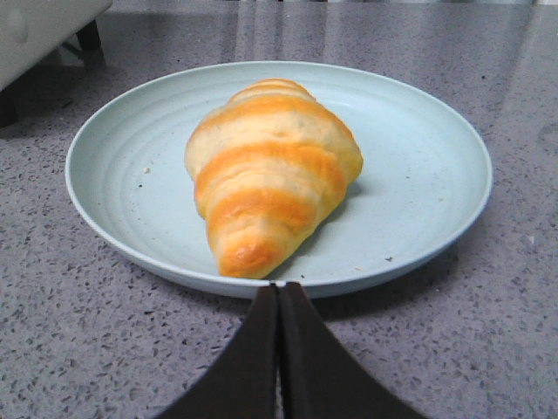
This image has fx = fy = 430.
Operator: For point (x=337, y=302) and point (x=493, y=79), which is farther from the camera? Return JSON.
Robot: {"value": "point (x=493, y=79)"}
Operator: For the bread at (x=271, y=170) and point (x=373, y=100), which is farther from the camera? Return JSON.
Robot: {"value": "point (x=373, y=100)"}
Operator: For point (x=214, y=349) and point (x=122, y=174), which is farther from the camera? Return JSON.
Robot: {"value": "point (x=122, y=174)"}
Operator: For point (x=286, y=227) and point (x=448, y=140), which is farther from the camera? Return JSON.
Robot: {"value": "point (x=448, y=140)"}
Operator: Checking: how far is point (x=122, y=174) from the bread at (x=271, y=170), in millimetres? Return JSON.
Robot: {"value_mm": 95}
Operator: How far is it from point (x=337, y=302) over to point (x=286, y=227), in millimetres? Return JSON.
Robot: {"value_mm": 36}
